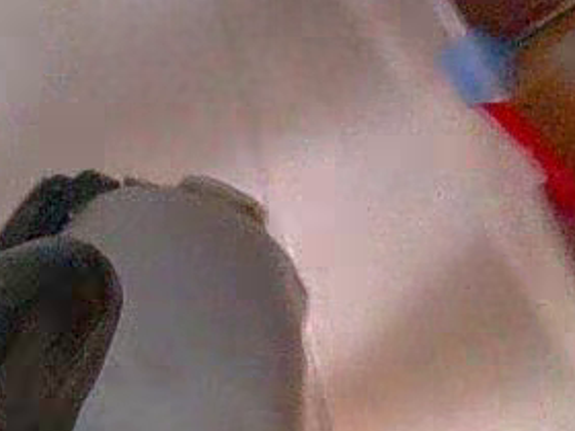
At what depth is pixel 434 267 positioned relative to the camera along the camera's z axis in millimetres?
521

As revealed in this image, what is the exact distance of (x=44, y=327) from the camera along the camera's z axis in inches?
3.11

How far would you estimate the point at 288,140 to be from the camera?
529mm

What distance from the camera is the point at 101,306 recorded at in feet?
0.323

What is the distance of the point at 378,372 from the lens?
1.684 feet

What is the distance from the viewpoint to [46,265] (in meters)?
0.087

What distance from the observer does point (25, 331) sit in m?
0.075
